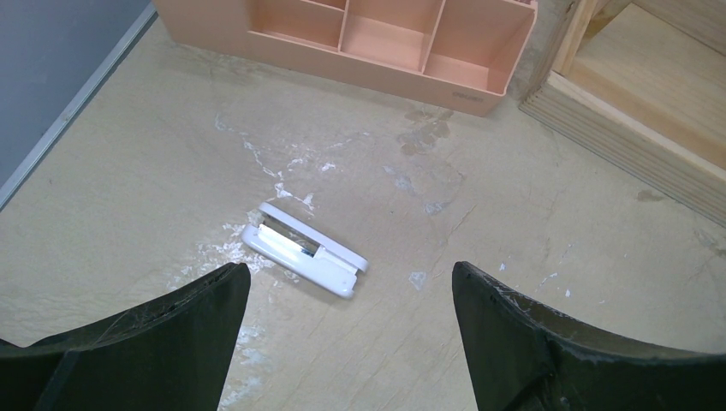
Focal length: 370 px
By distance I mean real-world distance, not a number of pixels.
Distance (the spot at (104,50), the spot at (180,85))	9 cm.
sensor-to-spot at (270,199) distance	33 cm.
3D dist the spot at (652,334) to the spot at (270,199)	39 cm.
the spot at (413,290) distance to camera	33 cm.
distance from camera to the spot at (652,334)	36 cm.
